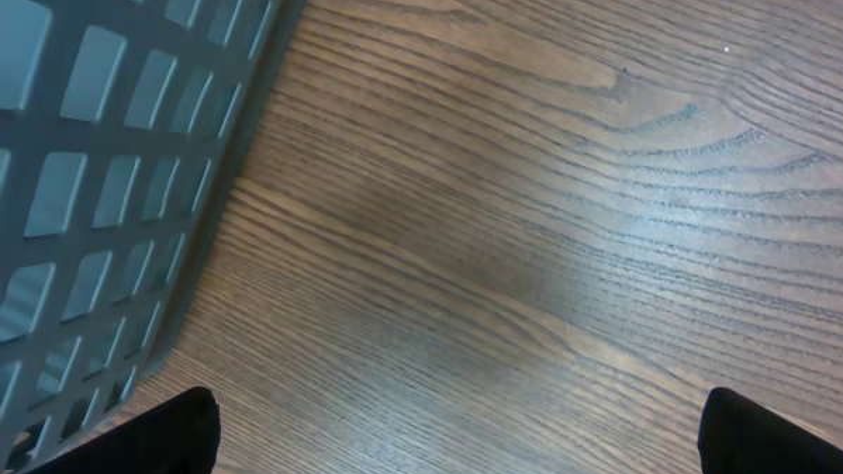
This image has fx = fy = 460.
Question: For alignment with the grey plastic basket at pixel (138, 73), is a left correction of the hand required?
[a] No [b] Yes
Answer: b

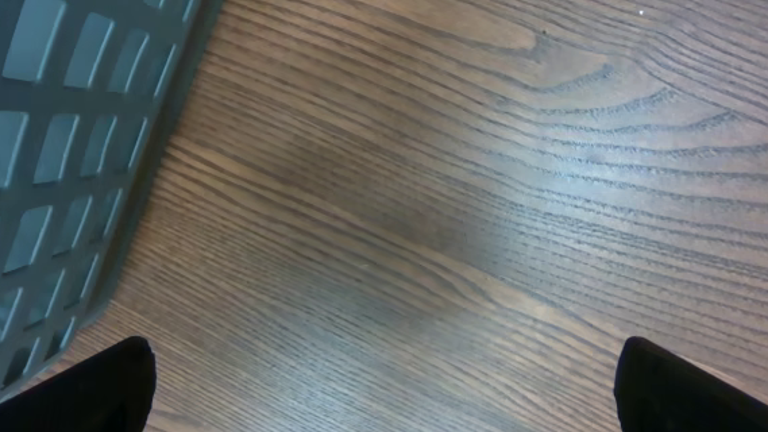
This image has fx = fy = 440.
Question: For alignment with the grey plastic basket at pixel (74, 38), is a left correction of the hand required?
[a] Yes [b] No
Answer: a

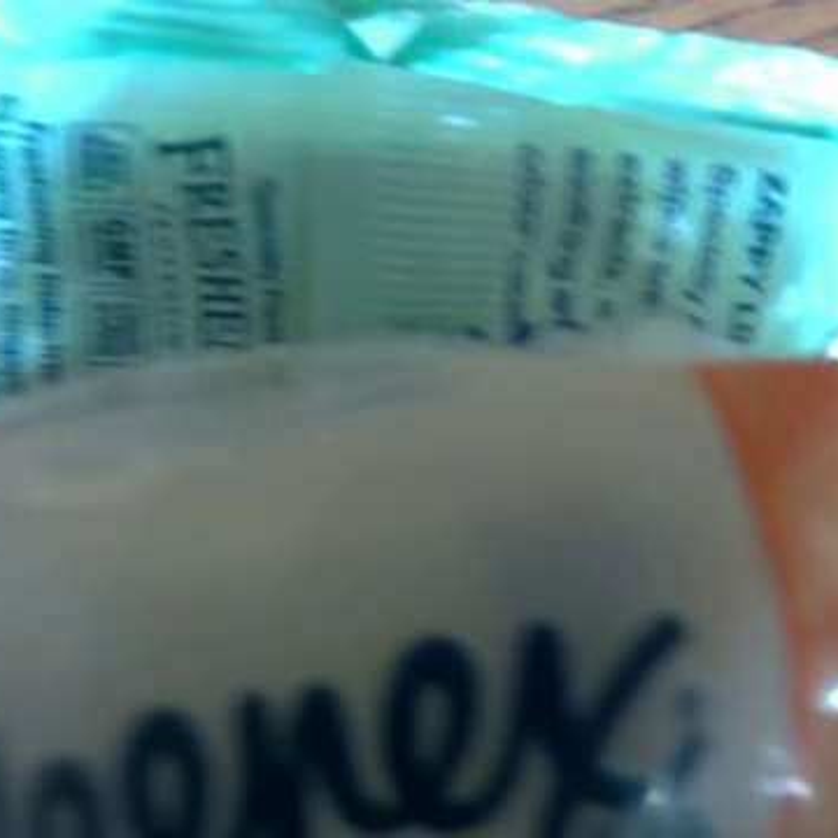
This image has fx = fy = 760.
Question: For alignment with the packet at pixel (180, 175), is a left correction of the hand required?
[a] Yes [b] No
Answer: a

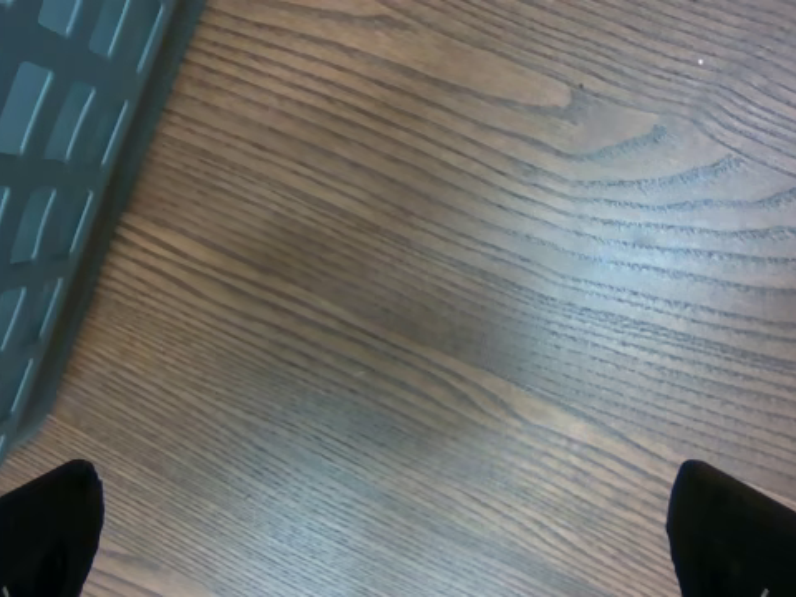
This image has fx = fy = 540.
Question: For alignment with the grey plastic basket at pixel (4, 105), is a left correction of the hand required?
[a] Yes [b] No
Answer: a

